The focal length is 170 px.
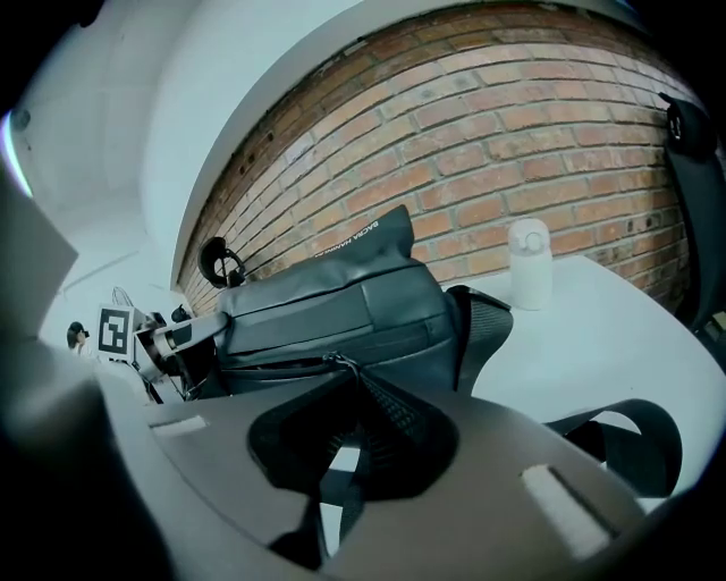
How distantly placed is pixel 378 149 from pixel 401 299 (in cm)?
40.0

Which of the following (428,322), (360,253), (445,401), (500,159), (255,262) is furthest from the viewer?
(255,262)

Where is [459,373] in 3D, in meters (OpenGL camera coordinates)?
(0.075, -0.067, -0.113)

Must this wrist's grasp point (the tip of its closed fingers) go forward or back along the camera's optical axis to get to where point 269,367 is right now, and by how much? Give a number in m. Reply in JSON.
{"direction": "forward", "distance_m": 0.042}

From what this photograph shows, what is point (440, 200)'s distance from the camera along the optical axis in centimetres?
33.8

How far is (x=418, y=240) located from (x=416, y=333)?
333mm

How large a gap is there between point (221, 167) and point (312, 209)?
18.28 inches

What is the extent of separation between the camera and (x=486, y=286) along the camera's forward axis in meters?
0.33

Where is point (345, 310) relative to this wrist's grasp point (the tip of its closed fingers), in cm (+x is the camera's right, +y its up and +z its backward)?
(-0.6, 3.5, -2.2)

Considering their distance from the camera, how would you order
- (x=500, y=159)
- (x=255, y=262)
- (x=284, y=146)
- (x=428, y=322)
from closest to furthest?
(x=428, y=322) < (x=500, y=159) < (x=284, y=146) < (x=255, y=262)

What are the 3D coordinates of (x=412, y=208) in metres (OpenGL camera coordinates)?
(0.116, 0.184, -0.370)

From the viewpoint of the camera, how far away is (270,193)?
0.50 metres

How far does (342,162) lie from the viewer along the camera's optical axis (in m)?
0.38

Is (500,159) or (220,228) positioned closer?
(500,159)

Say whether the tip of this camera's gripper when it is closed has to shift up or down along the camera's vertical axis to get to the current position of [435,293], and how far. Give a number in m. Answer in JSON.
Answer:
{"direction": "up", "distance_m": 0.049}

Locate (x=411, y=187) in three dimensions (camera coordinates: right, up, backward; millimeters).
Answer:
(111, 227, -351)

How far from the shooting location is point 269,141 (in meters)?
0.41

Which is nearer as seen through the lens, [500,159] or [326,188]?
[500,159]

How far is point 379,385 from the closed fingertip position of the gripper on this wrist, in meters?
0.03

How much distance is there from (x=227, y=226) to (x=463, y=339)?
95.9cm

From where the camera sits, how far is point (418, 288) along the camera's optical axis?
11.3 centimetres

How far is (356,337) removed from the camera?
0.13 meters

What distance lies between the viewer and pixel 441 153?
0.29 meters

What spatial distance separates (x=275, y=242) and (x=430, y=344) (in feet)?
2.06

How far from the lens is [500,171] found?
10.23 inches

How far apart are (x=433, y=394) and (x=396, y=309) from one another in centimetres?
5.8
